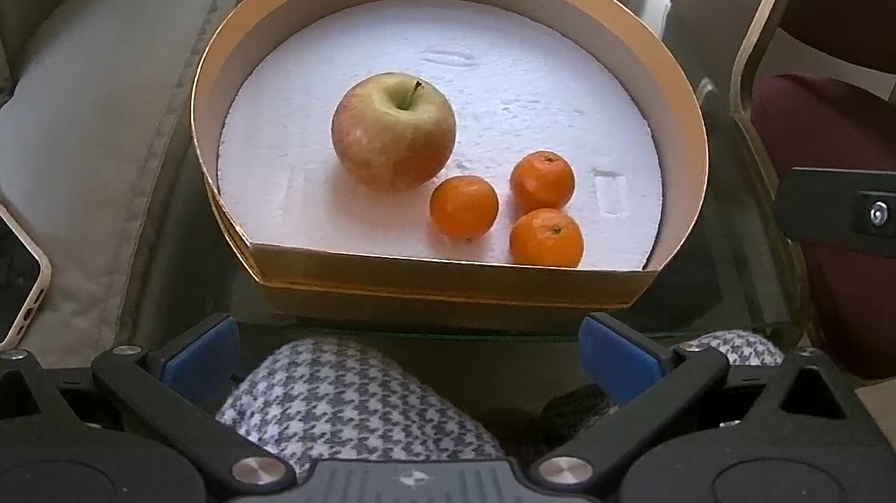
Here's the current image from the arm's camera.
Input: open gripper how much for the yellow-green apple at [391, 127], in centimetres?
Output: 8.6 centimetres wide.
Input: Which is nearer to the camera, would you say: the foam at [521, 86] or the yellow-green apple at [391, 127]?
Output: It looks like the yellow-green apple is nearer.
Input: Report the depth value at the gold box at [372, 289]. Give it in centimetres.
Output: 30.4 centimetres or so.
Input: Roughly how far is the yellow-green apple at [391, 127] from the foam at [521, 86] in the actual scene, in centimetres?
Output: That's roughly 16.8 centimetres.
